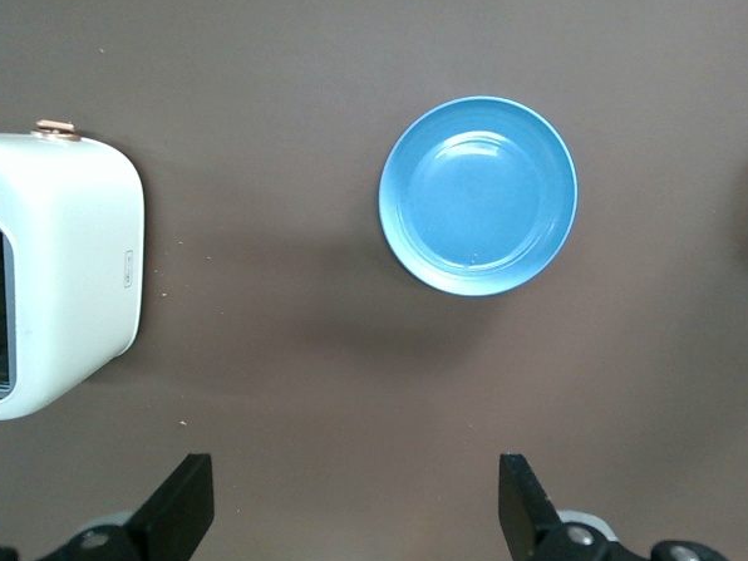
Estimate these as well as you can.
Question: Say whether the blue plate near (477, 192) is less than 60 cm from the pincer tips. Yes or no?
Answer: yes

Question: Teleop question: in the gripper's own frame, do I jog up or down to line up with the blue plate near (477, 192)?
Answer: up

